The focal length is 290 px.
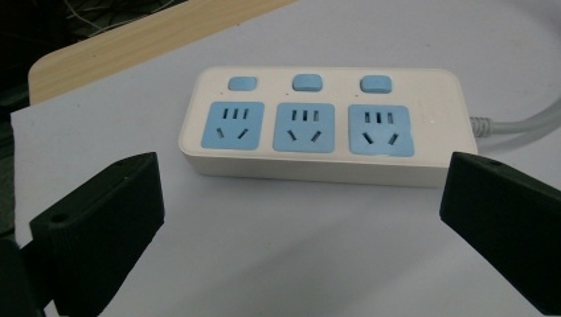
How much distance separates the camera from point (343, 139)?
15.9 centimetres

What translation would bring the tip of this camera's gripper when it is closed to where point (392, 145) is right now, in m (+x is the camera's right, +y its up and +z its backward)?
(0.050, 0.009, -0.043)

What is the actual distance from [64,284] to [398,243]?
0.491 ft

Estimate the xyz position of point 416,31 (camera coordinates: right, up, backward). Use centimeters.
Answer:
(11.1, 10.5, -23.5)

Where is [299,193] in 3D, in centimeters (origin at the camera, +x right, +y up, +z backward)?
(1.2, -2.1, -17.7)

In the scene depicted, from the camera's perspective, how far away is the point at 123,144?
0.207 meters

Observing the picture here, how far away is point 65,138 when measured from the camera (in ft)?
0.703

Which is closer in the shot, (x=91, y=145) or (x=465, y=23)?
(x=91, y=145)

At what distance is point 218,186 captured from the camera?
0.184 m

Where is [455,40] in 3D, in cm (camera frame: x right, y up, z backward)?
(13.9, 9.4, -22.6)

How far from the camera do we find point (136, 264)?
0.542 ft

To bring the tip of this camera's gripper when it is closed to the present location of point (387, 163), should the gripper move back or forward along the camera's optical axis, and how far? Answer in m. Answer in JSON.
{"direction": "forward", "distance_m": 0.039}

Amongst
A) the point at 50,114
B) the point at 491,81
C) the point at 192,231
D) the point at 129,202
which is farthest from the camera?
the point at 50,114

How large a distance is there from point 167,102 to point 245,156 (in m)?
0.102

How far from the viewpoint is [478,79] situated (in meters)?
0.206

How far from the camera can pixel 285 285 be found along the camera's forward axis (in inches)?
6.02

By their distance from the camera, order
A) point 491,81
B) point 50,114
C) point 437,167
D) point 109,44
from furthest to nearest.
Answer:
point 109,44
point 50,114
point 491,81
point 437,167

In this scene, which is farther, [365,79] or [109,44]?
[109,44]

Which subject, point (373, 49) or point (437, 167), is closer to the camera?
point (437, 167)

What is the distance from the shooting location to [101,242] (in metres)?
0.064

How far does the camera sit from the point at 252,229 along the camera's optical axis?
6.65 inches

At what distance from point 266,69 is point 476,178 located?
0.142m

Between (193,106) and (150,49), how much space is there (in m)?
0.152

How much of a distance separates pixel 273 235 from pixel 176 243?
2.26 inches

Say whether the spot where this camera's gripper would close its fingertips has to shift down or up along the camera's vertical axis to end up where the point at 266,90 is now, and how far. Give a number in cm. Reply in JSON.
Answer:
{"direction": "up", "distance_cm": 4.5}

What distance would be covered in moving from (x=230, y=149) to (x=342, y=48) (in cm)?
13.6

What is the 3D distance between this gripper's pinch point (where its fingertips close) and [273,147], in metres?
0.051
